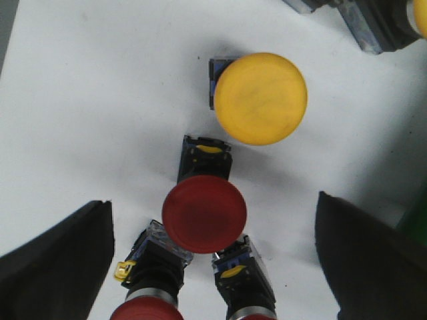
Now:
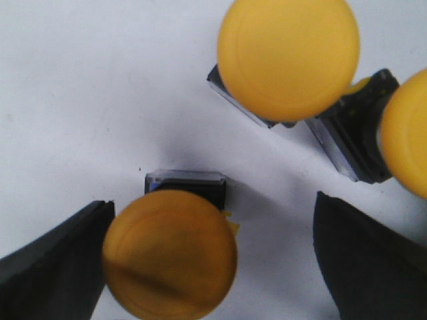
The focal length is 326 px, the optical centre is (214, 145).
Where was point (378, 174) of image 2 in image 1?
[400, 43]
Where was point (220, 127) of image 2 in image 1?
[265, 16]
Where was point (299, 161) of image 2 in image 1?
[330, 42]
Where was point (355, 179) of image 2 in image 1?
[378, 52]
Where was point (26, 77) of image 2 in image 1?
out of view
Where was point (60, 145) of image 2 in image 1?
[131, 40]
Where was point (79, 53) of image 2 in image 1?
out of view
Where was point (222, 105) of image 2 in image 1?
out of view
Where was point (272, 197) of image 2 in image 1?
[307, 75]
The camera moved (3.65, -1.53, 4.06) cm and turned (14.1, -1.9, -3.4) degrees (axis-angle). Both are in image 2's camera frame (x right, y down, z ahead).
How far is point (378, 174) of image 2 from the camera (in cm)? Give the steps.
Same point in image 1: (400, 43)
Lens distortion: small
Without the rotation = (400, 43) rotated by (-14.1, 1.9, 3.4) degrees = (410, 136)
Shift in y = 136 - 174 = -38 px
Pixels from centre = 136 - 145 = -9 px
Depth = (focal length * move down - pixels from centre * move ahead) / shift = (326 * (-1.53) - (-9) * 4.06) / (-38) = (-498.78 - (-36.54)) / (-38) = -462.24 / (-38) = 12.2 cm
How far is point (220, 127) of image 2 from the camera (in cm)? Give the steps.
Same point in image 1: (265, 16)
Lens distortion: small
Without the rotation = (265, 16) rotated by (-14.1, 1.9, 3.4) degrees = (278, 105)
Shift in x = 278 - 220 = 58 px
Pixels from centre = 278 - 214 = 64 px
Depth = (focal length * move right - pixels from centre * move ahead) / shift = (326 * 3.65 - 64 * 4.06) / 58 = (1189.9 - 259.84) / 58 = 930.06 / 58 = 16.0 cm
